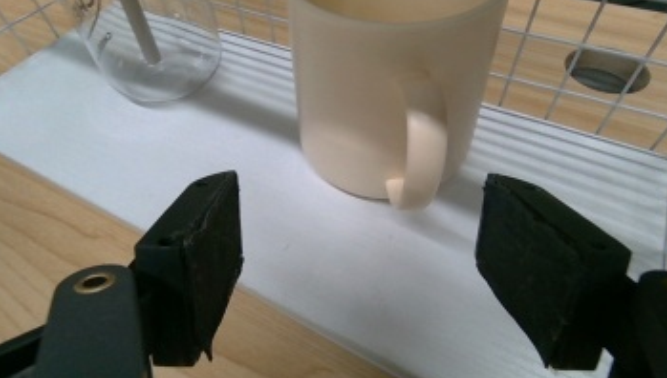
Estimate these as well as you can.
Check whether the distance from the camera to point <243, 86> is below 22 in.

Yep.

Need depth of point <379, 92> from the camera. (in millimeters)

Close to 143 mm.

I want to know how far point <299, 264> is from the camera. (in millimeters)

The depth is 178 mm.

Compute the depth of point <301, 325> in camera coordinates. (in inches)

I'd estimate 7.0 in.

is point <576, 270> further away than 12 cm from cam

Nope.

